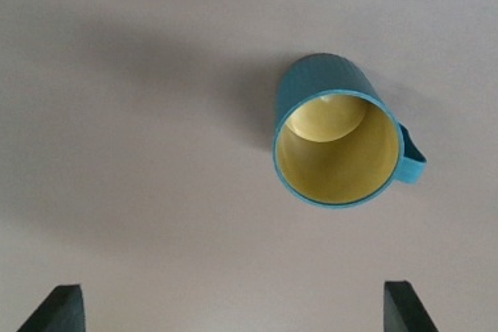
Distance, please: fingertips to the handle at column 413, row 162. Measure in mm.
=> 204 millimeters
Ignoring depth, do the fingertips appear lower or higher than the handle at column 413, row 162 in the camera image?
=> lower
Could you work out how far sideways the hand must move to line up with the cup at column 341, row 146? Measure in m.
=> 0.069 meters right
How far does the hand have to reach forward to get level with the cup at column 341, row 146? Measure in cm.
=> 22.6 centimeters
